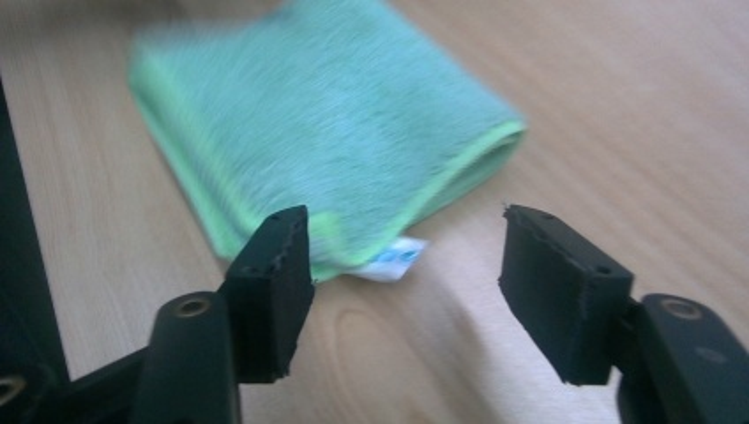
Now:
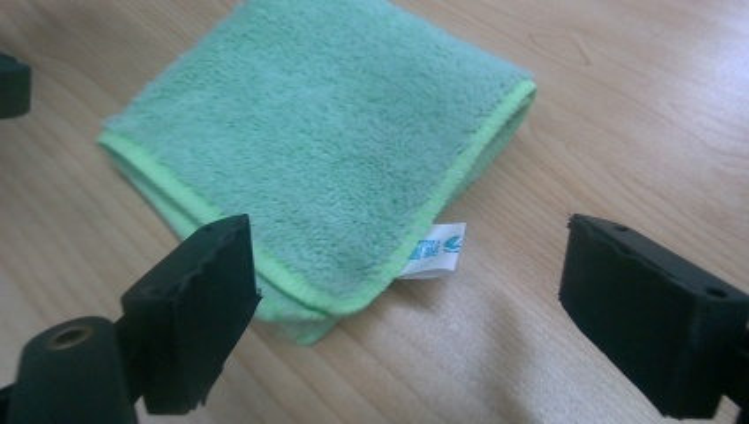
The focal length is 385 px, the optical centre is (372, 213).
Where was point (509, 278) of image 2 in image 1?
[731, 144]
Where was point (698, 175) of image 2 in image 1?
out of view
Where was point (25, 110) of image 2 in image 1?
moved
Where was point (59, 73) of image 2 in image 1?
out of view
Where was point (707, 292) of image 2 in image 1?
on the gripper
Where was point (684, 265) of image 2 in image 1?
on the gripper
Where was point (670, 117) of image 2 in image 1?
out of view
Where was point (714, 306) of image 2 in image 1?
on the gripper
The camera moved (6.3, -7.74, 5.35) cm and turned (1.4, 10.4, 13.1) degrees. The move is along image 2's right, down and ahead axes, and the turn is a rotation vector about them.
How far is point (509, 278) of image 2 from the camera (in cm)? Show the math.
Same point in image 1: (731, 144)
Lens distortion: small
Without the rotation = (731, 144) rotated by (-1.4, -10.4, -13.1) degrees = (598, 100)
Shift in y = 100 - 278 = -178 px
Pixels from centre = 100 - 213 = -113 px
Depth = (focal length · move down - pixels from centre · move ahead) / shift = (385 · (-7.74) - (-113) · 5.35) / (-178) = (-2979.9 - (-604.55)) / (-178) = -2375.35 / (-178) = 13.3 cm
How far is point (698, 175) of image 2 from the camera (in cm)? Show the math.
Same point in image 1: out of view, so can't triangulate
Depth by eye ≈ 14.8 cm
